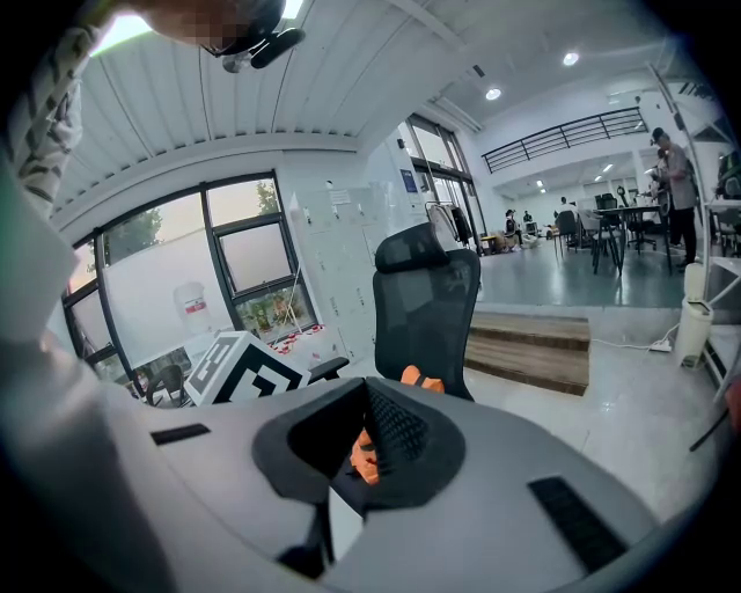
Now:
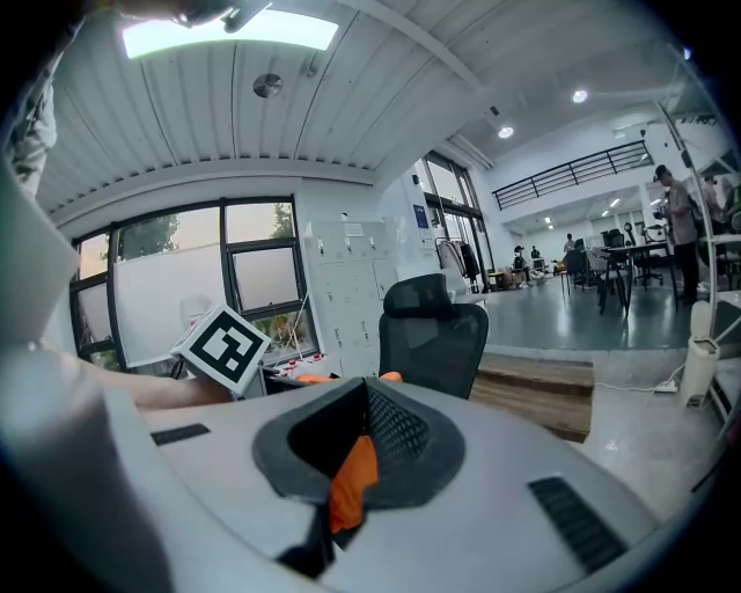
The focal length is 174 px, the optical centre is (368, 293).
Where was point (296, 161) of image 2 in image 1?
[274, 134]
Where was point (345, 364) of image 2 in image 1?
[344, 332]
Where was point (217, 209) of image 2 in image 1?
[198, 194]
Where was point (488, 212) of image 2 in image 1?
[478, 176]
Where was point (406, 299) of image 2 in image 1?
[397, 253]
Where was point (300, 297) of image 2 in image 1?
[292, 271]
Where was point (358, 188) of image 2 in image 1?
[341, 155]
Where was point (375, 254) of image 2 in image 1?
[364, 220]
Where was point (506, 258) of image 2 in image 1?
[498, 222]
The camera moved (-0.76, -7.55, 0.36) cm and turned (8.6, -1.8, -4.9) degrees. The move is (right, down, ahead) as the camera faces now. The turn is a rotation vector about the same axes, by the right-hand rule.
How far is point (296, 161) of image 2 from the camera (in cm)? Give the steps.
Match in image 1: (274, 134)
Lens distortion: too large to triangulate
Estimated depth ≈ 182.8 cm
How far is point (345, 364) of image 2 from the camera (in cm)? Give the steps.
Match in image 1: (344, 332)
Lens distortion: small
With the camera's turn undone = (344, 332) rotated by (-8.6, 1.8, 4.9) degrees = (344, 358)
Parallax in y = 358 − 364 = -6 px, too small to triangulate
Estimated depth ≈ 162.9 cm
